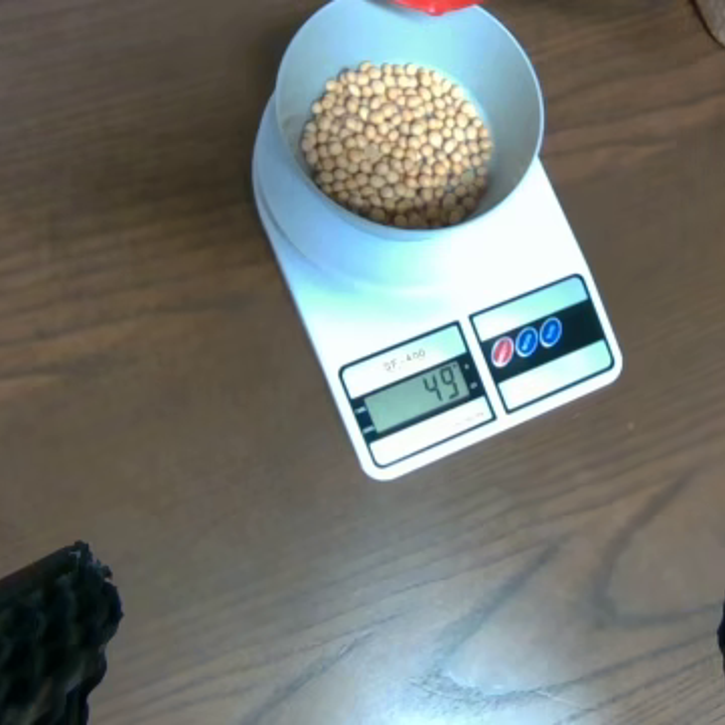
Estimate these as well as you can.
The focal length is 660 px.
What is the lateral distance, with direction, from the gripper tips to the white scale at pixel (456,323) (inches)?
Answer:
Right by 0.6 inches
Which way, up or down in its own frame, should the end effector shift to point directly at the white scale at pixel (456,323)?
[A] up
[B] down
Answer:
B
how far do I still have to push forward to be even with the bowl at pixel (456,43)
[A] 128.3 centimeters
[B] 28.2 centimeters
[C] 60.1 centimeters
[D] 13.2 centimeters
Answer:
B
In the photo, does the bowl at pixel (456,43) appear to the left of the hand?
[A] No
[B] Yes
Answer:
A
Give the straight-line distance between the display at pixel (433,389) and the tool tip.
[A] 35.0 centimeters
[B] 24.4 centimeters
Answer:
B
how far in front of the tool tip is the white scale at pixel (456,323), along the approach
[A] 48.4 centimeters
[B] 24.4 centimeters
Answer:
B
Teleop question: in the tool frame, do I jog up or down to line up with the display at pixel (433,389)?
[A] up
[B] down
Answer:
B
